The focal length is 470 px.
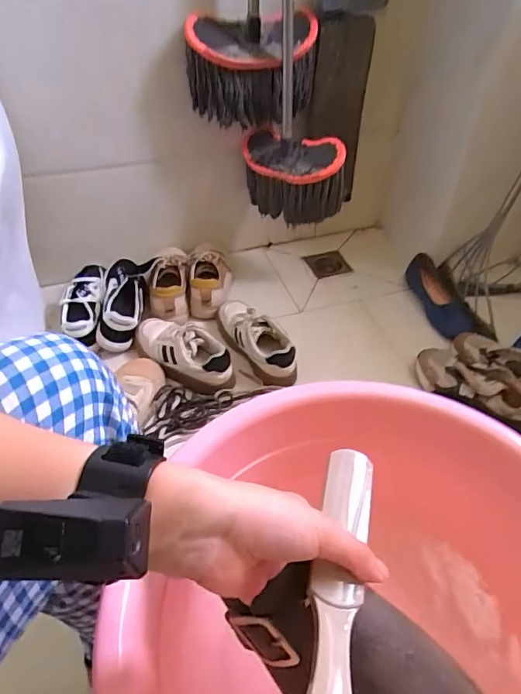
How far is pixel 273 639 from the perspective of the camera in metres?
0.303

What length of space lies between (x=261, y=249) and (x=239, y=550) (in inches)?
44.21

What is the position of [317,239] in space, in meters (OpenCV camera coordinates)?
(0.165, -0.312, 1.357)

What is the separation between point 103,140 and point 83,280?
0.320 m

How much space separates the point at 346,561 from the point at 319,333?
82.0 cm

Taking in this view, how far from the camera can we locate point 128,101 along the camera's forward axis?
0.955 meters

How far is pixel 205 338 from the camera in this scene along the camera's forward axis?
913 mm

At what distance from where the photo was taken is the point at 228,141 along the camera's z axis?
3.492 feet

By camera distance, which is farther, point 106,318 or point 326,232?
point 326,232

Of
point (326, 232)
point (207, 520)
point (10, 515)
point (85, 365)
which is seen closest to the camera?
point (10, 515)

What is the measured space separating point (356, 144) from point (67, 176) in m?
0.721

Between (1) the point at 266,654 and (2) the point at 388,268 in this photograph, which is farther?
(2) the point at 388,268

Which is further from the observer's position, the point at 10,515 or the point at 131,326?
the point at 131,326

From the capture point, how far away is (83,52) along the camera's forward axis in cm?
84.7

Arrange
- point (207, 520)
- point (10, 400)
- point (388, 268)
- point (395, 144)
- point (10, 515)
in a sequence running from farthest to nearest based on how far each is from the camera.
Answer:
1. point (388, 268)
2. point (395, 144)
3. point (10, 400)
4. point (207, 520)
5. point (10, 515)

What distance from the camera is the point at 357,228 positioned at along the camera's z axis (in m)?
1.379

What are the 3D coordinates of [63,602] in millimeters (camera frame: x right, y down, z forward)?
(-169, 220, 402)

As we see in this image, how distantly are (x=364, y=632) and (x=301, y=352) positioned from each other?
30.90 inches

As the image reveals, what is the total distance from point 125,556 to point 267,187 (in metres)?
0.995

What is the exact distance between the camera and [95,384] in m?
0.357

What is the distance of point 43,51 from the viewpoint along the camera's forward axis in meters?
0.866

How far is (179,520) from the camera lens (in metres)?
0.235

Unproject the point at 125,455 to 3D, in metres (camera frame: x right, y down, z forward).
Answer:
(-0.073, 0.059, 0.253)
